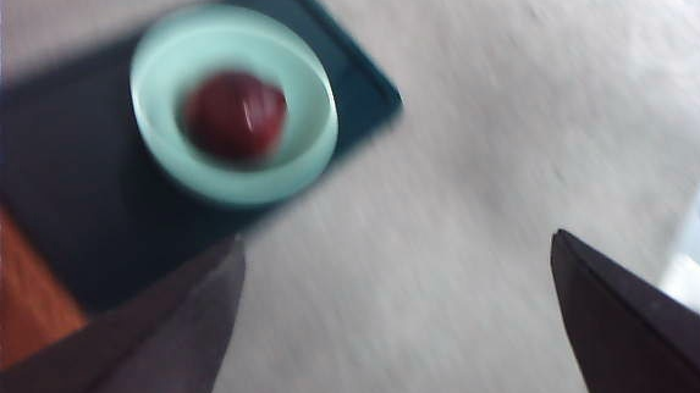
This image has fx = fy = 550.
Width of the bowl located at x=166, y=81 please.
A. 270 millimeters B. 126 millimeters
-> B.
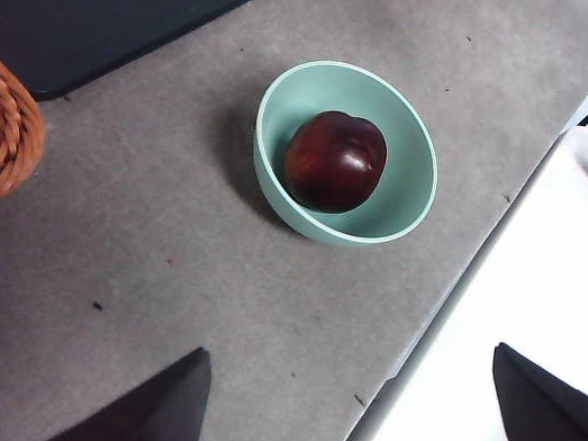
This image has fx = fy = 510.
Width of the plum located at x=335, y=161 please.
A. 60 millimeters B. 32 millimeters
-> A.
